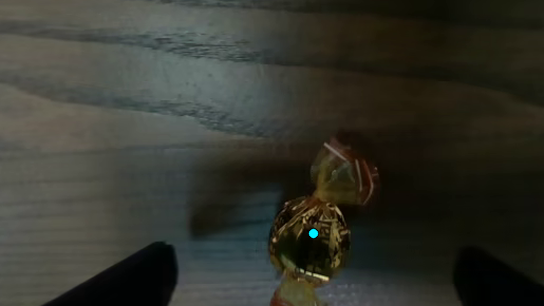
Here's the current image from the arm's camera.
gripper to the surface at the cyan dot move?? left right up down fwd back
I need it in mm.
Roughly 2mm left, 8mm up and 4mm back.

